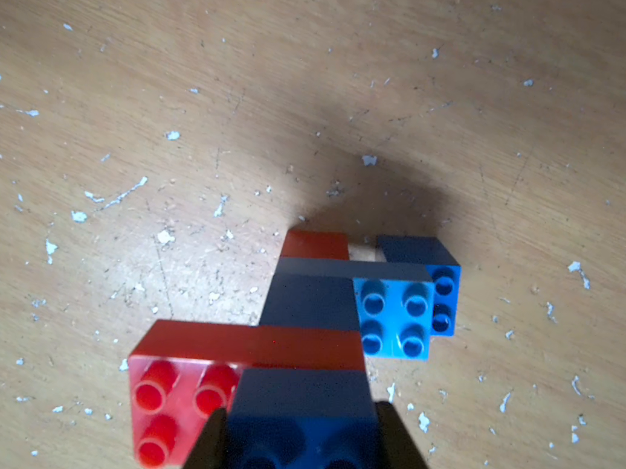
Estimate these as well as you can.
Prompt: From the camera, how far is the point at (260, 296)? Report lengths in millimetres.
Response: 228 mm

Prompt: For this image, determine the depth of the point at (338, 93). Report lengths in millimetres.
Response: 199 mm

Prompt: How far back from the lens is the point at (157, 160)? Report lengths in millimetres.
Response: 208 mm

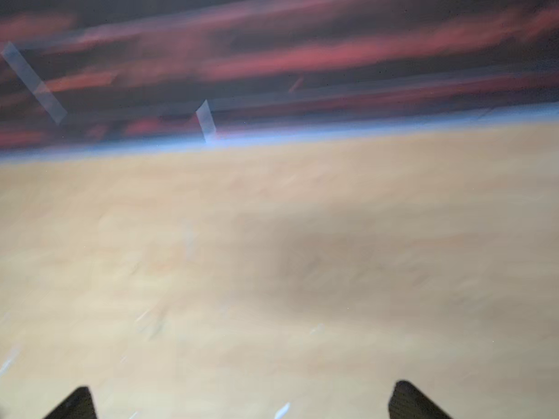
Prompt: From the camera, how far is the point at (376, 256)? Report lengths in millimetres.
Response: 338 mm

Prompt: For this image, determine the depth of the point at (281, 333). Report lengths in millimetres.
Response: 295 mm

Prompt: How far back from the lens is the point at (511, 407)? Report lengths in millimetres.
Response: 261 mm

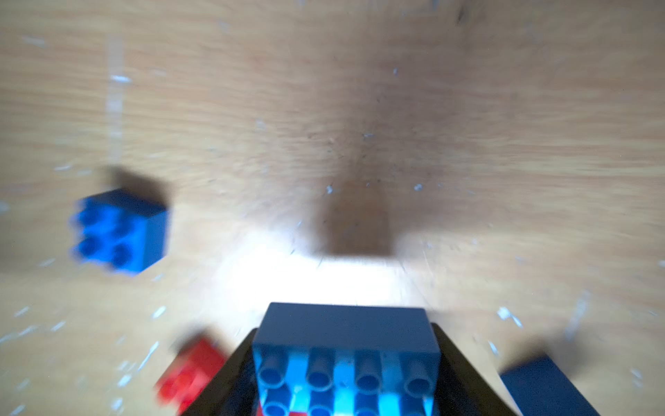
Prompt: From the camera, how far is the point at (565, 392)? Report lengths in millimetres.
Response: 128 mm

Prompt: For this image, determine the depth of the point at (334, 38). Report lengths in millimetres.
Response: 106 mm

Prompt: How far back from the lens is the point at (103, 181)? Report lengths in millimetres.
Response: 130 mm

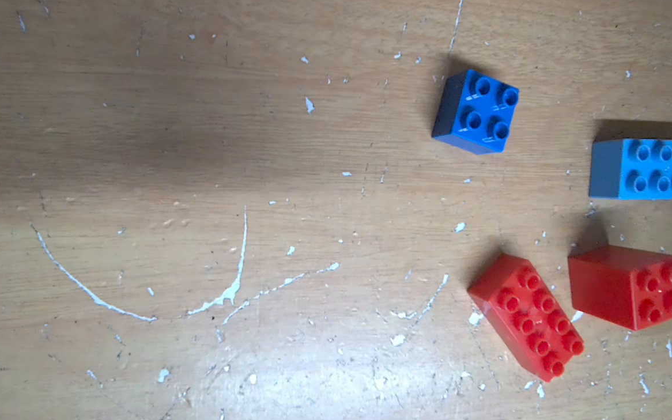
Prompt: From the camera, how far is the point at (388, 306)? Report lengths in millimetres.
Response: 227 mm

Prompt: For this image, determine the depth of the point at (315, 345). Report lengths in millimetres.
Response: 215 mm

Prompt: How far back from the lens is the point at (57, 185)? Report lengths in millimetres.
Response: 166 mm

